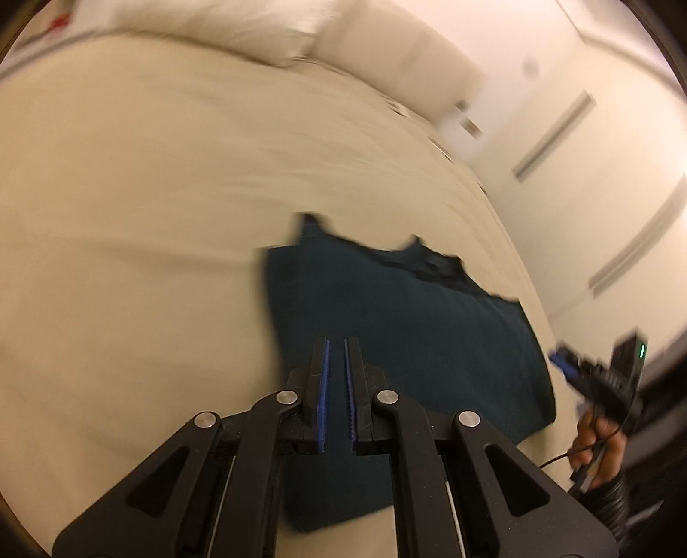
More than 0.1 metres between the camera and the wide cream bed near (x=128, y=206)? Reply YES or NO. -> YES
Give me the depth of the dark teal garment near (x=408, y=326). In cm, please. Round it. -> 26 centimetres
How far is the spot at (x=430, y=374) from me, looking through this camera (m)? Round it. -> 0.24 metres
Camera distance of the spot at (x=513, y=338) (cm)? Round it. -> 37 centimetres
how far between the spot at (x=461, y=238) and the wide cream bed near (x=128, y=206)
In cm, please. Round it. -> 58 centimetres
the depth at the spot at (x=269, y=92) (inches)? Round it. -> 21 inches
